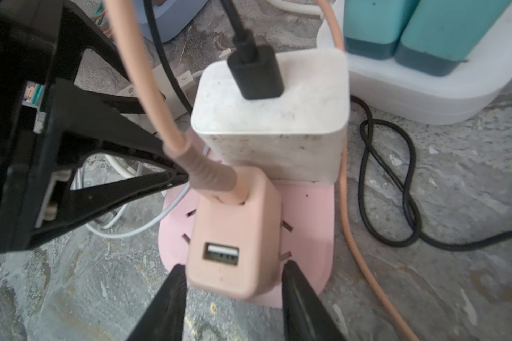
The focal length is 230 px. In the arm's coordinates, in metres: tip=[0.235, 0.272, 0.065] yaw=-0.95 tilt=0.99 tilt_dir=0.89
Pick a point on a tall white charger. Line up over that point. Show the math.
Tall white charger: pixel (284, 135)
Spot straight below the gripper: (225, 275)
Error right in the picture ≈ 0.033 m
Error up in the picture ≈ 0.041 m
Picture right, in the arm's axes = (cos(yaw), sin(yaw)) = (cos(-0.95), sin(-0.95)) = (0.582, -0.813)
Picture up, in the arm's axes = (-sin(yaw), cos(yaw)) = (0.813, 0.582)
Move = error right × picture right + error up × picture up = 0.033 × (0.582, -0.813) + 0.041 × (0.813, 0.582) = (0.053, -0.003) m
Target = tip + move = (0.235, 0.272) + (0.053, -0.003) = (0.288, 0.269) m
Length of the move = √(0.053² + (-0.003)²) = 0.053 m
Lined up before the move (within 0.02 m)? 0.053 ≥ 0.02, so no
